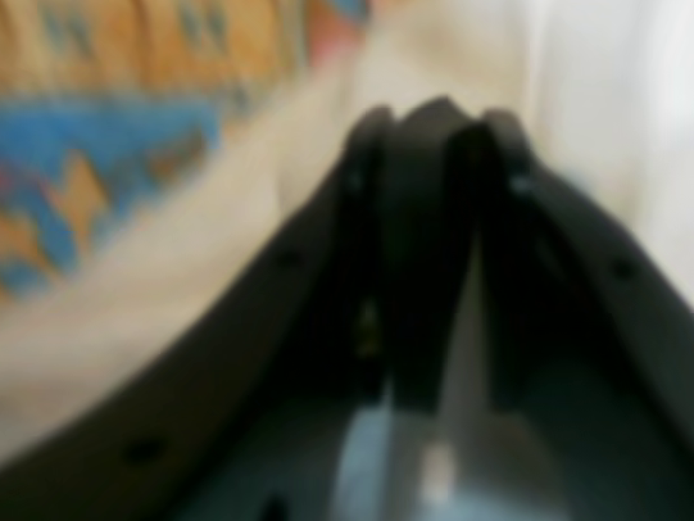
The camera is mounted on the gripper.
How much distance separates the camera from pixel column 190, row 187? 6.0 inches
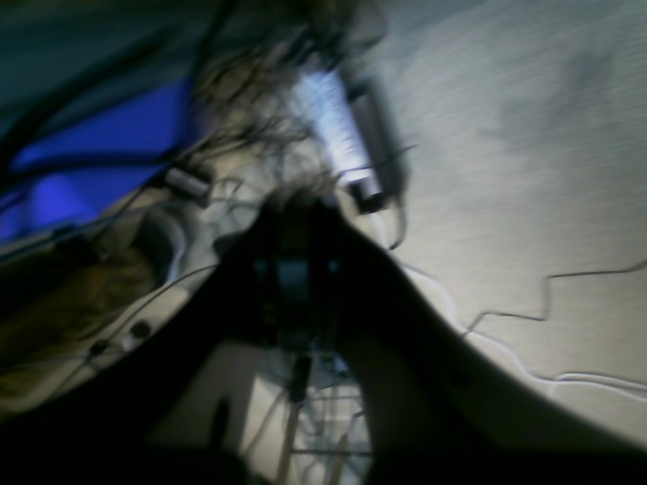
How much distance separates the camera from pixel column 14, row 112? 6.2 inches
